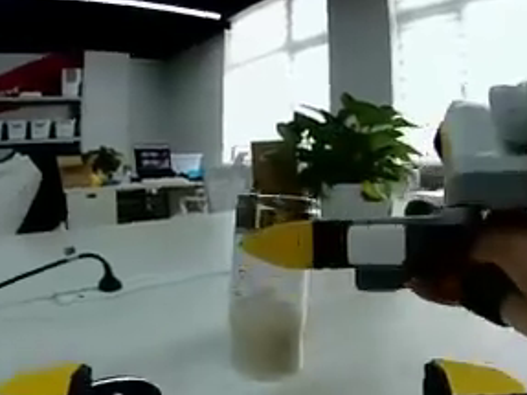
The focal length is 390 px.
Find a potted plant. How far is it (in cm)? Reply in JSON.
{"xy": [353, 157], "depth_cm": 95.1}
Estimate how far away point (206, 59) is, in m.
4.659
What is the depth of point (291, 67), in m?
3.491
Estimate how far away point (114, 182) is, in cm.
297.4
